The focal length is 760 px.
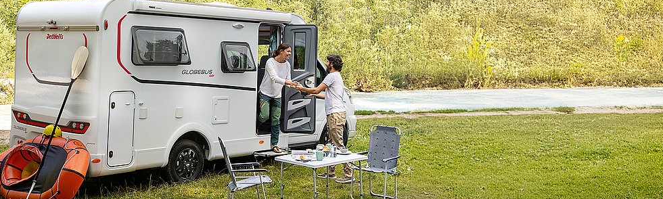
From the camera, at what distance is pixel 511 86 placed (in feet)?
73.7

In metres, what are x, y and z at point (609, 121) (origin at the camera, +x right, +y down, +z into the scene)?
(5.15, 0.41, 14.10)

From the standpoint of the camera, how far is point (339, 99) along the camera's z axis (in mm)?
7626

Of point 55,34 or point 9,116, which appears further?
point 9,116

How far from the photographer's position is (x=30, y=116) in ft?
23.5

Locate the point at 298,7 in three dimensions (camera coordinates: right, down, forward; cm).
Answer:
(-92, -259, 2129)

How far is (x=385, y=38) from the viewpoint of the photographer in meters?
22.4

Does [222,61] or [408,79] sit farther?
[408,79]

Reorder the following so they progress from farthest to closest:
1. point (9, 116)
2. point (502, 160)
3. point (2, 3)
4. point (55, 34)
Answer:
point (2, 3)
point (9, 116)
point (502, 160)
point (55, 34)

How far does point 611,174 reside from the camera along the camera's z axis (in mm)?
8531

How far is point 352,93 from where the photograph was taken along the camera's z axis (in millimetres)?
20223

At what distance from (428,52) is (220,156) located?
51.3 feet

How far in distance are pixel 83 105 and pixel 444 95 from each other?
14797 millimetres

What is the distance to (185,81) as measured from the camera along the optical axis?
723 centimetres

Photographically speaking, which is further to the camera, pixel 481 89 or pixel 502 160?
pixel 481 89

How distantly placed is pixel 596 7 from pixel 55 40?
65.6 feet

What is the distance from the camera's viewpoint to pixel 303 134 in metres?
8.81

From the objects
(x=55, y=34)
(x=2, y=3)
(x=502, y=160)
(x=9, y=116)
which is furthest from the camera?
(x=2, y=3)

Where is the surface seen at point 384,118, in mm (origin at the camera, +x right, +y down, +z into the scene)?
(1010, 367, 14437)

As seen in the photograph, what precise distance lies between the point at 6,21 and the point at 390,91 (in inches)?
413

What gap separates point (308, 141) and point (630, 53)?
16746 millimetres

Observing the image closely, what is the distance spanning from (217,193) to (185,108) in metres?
0.87

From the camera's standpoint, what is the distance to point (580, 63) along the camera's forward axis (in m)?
22.8
